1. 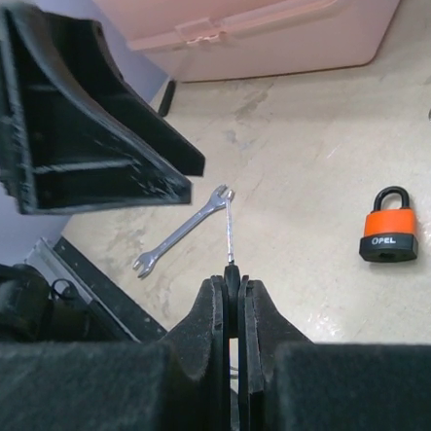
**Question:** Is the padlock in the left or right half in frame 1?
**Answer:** right

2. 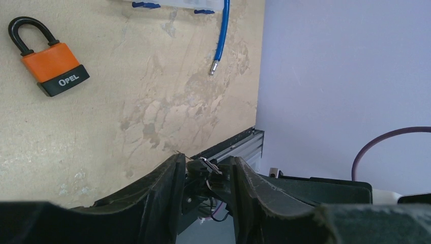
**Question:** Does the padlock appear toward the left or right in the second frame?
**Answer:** left

